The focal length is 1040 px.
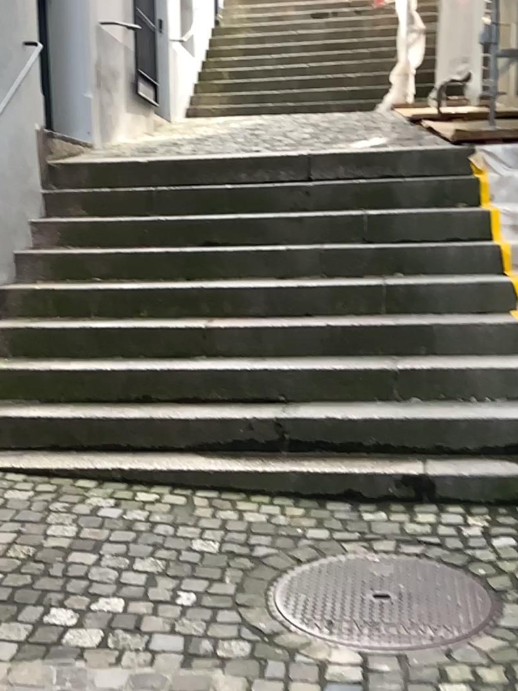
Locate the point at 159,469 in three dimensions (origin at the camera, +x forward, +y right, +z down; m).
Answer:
(4.22, -0.41, 0.50)

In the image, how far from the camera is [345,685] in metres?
2.75

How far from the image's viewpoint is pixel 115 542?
142 inches

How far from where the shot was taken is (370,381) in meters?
4.77

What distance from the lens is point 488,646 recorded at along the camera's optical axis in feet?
9.68

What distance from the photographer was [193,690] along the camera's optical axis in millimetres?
2711

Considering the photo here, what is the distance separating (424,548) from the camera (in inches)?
145

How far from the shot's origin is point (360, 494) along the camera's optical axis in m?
4.14

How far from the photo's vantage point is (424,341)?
498cm

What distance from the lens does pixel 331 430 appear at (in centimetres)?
448
